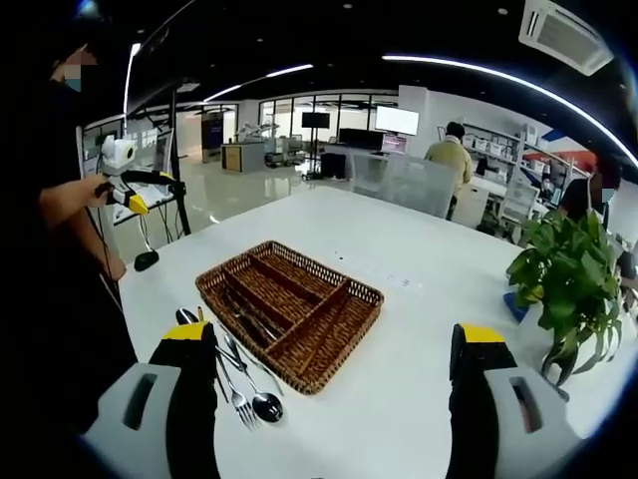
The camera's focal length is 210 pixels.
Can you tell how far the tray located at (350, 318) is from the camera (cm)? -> approximately 41.1 cm
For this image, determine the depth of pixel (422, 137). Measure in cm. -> approximately 423.5 cm
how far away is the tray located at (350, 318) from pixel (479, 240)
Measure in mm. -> approximately 755 mm
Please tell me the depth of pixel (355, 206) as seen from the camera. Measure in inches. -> approximately 39.8 in
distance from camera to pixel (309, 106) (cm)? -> approximately 543.4 cm
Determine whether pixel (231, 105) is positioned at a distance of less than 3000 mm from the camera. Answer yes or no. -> no
